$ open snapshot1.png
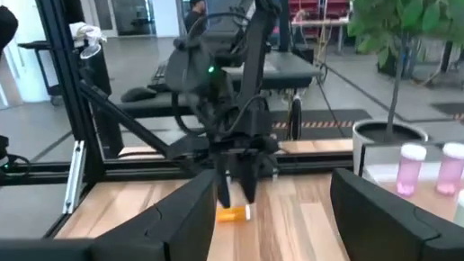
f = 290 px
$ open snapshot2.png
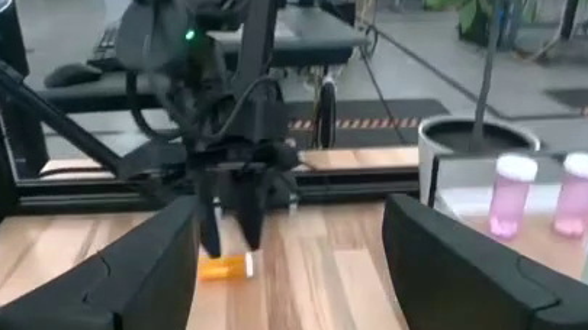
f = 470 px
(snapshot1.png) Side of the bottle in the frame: right.
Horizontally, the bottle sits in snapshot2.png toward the right.
